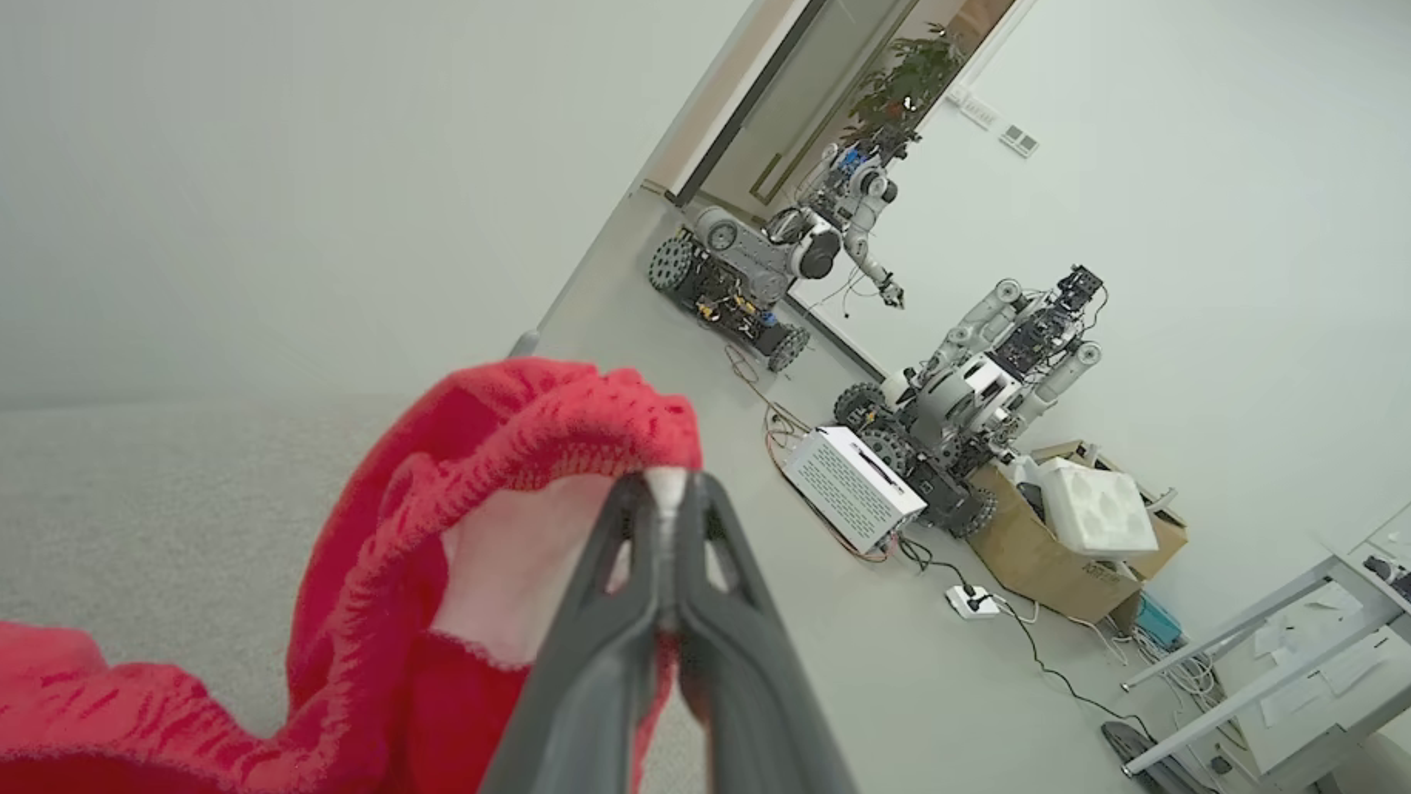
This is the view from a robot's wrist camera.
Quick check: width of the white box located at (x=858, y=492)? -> 0.21 meters
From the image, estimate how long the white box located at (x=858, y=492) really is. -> 0.34 meters
